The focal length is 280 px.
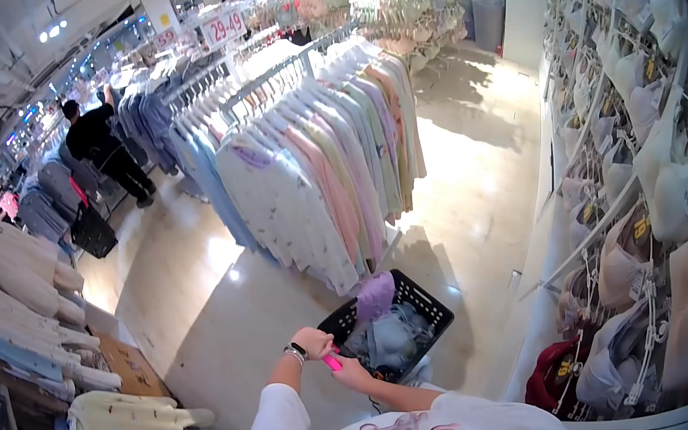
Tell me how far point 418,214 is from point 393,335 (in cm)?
97.8

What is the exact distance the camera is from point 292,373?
0.516 metres

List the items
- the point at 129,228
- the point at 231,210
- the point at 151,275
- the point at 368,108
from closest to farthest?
the point at 368,108, the point at 231,210, the point at 151,275, the point at 129,228

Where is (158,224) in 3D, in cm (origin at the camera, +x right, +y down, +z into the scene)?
(-172.1, 8.9, 213.3)

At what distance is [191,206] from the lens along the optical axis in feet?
7.148

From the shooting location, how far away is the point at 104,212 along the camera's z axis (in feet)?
7.602

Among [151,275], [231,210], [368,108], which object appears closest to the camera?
[368,108]

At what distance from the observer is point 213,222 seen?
6.655ft

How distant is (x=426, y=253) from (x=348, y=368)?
1.217m

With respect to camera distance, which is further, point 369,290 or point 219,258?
point 219,258

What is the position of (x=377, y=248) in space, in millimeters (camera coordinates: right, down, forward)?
(138, 140, 1127)

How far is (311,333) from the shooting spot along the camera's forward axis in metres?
0.638

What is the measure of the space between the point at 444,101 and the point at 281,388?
9.389 ft

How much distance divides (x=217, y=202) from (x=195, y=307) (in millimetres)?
1090

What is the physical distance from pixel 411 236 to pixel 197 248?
5.256 ft

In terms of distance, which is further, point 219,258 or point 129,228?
point 129,228

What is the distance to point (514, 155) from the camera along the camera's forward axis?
2.030 meters

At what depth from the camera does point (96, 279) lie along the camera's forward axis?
5.925ft

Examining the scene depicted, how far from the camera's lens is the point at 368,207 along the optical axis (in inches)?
38.70

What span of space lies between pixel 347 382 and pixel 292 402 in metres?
0.184

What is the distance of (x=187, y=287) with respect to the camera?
1793 millimetres

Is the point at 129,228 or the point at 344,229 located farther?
the point at 129,228

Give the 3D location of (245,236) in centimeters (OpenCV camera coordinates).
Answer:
(-44.4, 9.5, 118.6)
